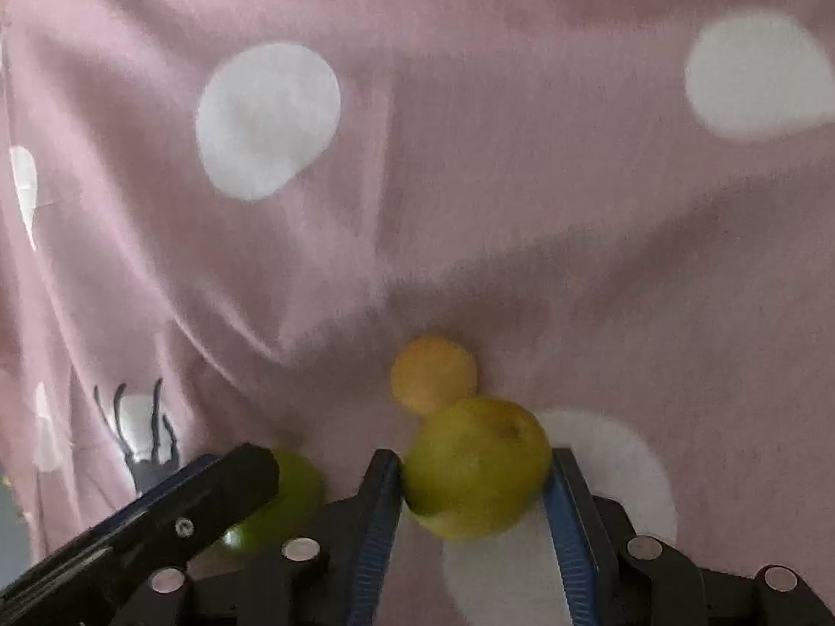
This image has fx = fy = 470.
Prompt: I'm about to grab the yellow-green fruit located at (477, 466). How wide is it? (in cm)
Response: 3.1 cm

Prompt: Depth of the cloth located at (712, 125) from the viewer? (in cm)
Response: 11.7 cm

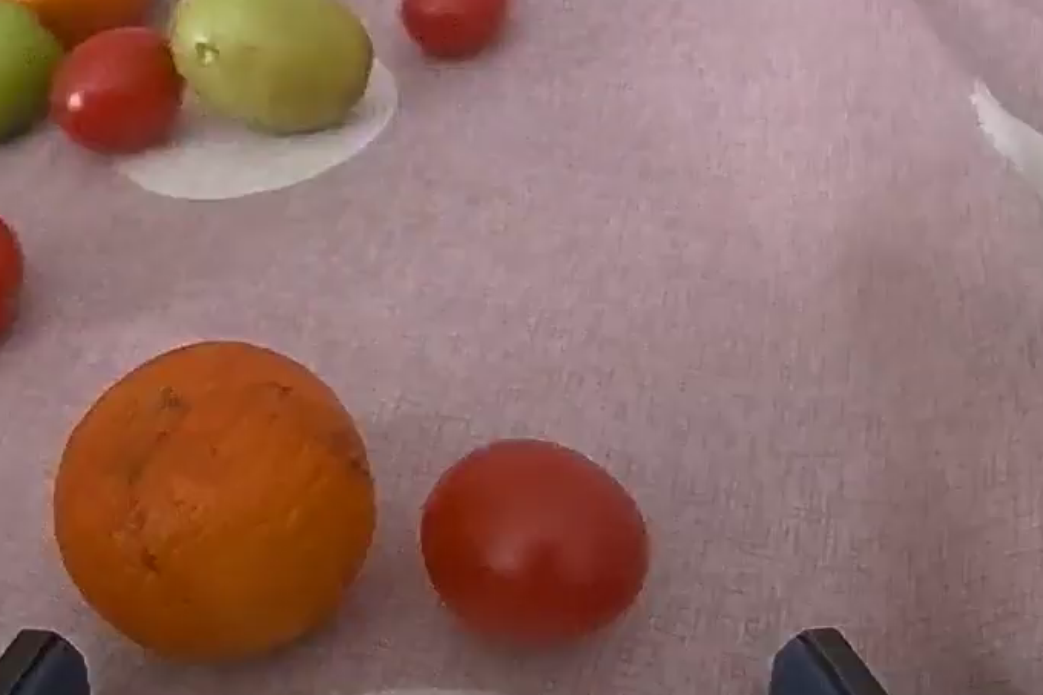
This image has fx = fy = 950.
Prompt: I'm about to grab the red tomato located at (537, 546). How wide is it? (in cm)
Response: 2.8 cm

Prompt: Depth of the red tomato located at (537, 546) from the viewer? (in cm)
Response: 11.0 cm

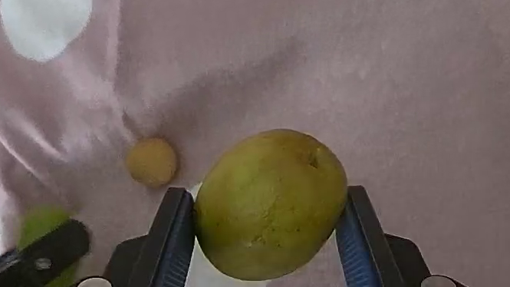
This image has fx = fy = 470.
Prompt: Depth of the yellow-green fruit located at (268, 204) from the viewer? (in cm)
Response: 10.0 cm

